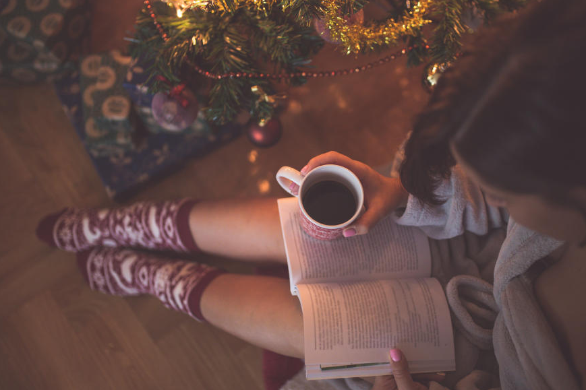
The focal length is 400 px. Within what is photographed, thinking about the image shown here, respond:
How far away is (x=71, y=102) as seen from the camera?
1.06 metres

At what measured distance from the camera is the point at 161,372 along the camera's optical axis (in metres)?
0.98

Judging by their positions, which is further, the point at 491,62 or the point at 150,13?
the point at 150,13

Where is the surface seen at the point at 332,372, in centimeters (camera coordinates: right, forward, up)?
(6, 66, -29)

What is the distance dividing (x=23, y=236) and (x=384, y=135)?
98 cm

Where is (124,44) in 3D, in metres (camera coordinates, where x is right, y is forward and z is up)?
(-0.47, 1.15, 0.42)

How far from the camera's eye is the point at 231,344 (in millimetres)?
987

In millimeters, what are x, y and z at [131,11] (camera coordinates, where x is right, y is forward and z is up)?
(-463, 1173, 528)

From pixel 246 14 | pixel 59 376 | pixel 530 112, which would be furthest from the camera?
pixel 59 376

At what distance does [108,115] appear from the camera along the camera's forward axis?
96 centimetres

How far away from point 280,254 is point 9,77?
0.91 metres

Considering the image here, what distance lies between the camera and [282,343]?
733mm

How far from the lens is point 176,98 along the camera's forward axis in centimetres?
83

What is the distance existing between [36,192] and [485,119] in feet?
3.67

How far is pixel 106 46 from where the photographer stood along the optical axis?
115 cm

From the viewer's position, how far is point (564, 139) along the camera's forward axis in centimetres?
34

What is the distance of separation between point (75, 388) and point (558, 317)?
1019mm

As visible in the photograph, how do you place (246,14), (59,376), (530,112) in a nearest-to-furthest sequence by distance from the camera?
(530,112)
(246,14)
(59,376)

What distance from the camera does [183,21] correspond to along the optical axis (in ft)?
2.22

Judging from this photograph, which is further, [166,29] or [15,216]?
[15,216]

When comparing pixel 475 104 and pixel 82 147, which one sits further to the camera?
pixel 82 147

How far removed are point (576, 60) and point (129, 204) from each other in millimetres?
1002

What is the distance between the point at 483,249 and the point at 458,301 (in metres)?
0.12
